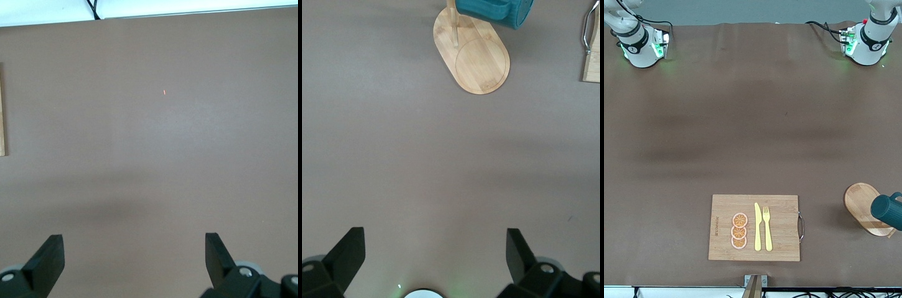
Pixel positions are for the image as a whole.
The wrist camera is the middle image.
Distance between end-effector fingertips and the cup seen at (494, 12)? Give it in cm. No need to be exact. Leave out the unit. Answer: 30
